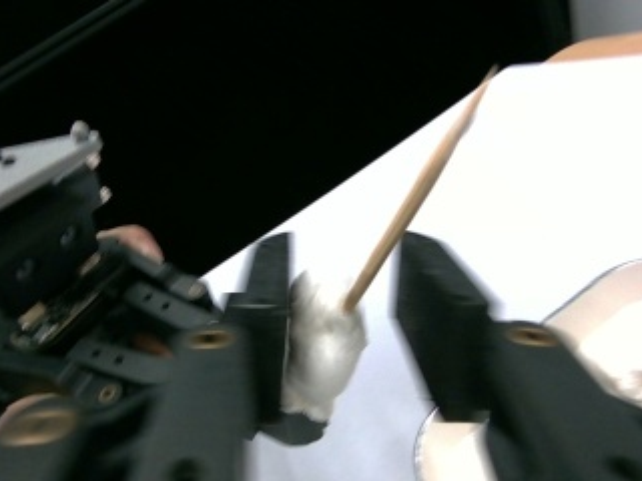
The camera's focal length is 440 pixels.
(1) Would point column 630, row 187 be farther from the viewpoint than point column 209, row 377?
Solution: yes
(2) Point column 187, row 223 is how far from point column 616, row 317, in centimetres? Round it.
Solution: 109 cm
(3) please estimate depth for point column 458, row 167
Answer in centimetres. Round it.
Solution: 40 cm
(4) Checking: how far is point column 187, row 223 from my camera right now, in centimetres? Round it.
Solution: 117 cm
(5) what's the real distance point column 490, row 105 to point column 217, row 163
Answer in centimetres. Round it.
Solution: 81 cm
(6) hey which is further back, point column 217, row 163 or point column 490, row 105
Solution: point column 217, row 163
